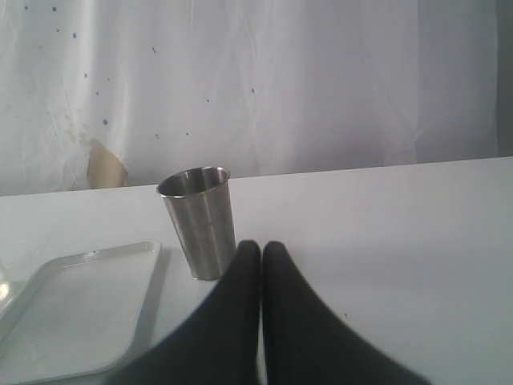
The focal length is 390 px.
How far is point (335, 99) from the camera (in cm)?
66.6
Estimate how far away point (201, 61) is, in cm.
70.8
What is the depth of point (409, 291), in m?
0.346
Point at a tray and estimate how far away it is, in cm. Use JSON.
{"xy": [79, 313], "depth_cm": 41.4}
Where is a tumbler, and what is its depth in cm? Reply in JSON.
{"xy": [200, 220], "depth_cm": 40.0}
